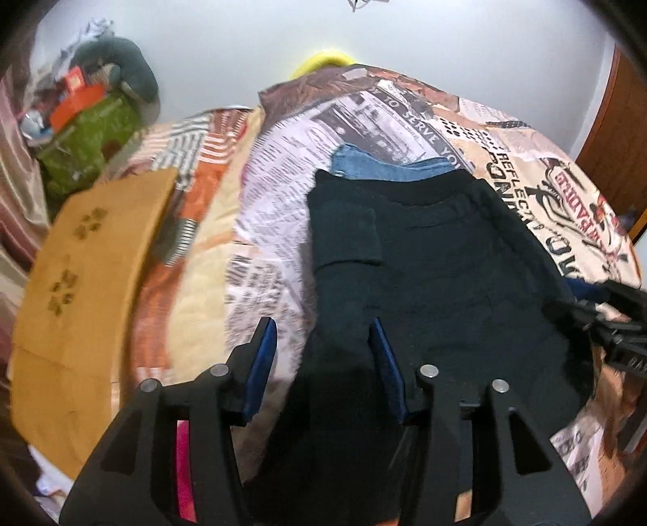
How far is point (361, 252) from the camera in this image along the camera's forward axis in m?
0.136

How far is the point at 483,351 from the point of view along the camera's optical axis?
120 millimetres

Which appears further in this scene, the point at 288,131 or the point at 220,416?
the point at 288,131

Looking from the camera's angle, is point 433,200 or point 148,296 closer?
point 433,200

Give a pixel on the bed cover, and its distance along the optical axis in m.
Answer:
[525, 170], 0.301 m

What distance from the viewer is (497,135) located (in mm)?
337

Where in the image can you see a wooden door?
(618, 141)

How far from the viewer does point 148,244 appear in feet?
0.872

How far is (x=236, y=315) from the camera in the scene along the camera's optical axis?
0.595 ft

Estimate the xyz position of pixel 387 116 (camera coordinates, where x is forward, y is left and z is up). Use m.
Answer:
(0.310, -0.091, 0.210)

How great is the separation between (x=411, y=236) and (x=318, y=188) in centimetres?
7.2

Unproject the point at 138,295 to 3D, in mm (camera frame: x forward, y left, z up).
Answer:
(238, 228, -43)

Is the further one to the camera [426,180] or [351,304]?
[426,180]

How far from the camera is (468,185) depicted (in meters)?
0.190

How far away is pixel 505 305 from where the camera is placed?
0.135 meters

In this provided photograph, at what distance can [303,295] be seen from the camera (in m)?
0.209

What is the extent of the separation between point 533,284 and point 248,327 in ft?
0.710

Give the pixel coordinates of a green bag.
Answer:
(93, 134)

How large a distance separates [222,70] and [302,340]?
1.214 m

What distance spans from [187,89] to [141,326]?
117.9 cm
